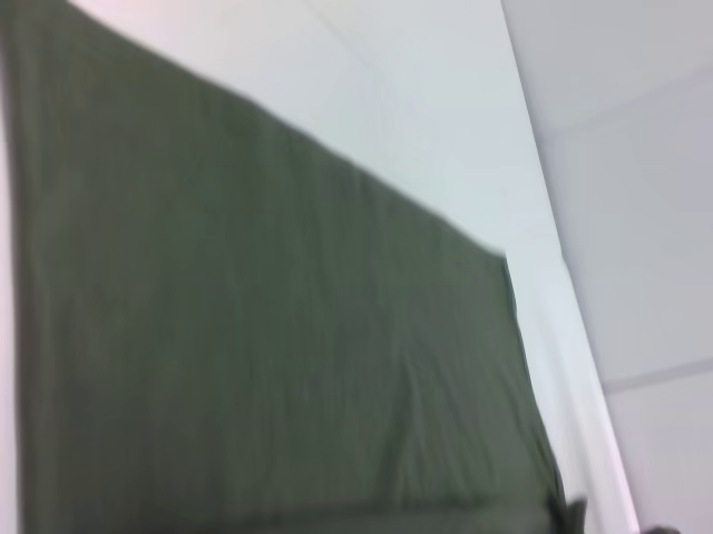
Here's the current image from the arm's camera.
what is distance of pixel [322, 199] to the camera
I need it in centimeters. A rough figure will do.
That's 39 cm.
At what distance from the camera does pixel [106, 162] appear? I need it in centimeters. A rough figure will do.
Estimated at 25 cm.
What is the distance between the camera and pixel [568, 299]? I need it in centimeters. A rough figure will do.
I'd estimate 90 cm.
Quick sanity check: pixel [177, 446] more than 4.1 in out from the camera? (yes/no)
yes
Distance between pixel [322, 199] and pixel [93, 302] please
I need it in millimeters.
Roughly 186 mm in a straight line.
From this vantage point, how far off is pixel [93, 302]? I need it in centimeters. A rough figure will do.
Around 23 cm.
